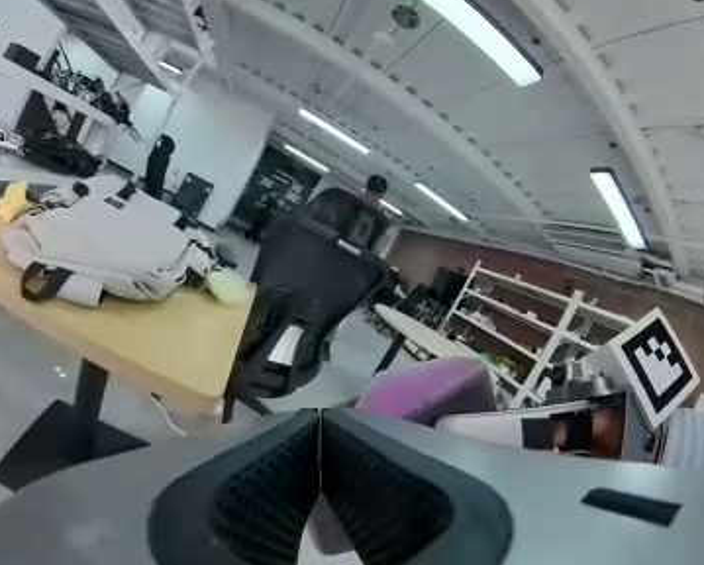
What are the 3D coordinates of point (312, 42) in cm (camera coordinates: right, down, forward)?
(-34.8, -250.4, 253.7)

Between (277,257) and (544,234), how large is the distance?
14.309 ft

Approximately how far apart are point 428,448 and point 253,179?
561.3cm

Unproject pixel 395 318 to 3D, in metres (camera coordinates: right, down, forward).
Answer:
(0.289, 0.242, 1.983)

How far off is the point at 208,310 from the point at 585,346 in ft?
13.64

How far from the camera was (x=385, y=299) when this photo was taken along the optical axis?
5123 mm

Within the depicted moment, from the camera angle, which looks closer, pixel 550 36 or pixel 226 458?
pixel 226 458

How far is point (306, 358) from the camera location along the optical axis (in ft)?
3.98

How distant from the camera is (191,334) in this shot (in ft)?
1.46

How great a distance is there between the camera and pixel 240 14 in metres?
2.59

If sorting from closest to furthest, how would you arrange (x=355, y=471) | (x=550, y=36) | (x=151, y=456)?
(x=151, y=456), (x=355, y=471), (x=550, y=36)

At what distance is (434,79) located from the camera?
2596 millimetres

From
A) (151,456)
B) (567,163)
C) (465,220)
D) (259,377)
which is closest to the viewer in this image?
(151,456)

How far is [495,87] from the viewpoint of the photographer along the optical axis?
89.26 inches

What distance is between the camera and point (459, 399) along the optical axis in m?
0.20

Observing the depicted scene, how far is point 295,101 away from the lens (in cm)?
436.1

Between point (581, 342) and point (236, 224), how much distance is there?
5.60 metres

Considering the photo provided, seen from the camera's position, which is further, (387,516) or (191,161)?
(191,161)

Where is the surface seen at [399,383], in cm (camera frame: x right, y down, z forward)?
(3.6, 7.6, 21.9)

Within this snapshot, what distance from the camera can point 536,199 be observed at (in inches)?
146.90

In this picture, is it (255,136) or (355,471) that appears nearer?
(355,471)

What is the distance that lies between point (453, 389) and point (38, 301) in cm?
49.0

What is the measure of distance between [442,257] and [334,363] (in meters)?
3.27
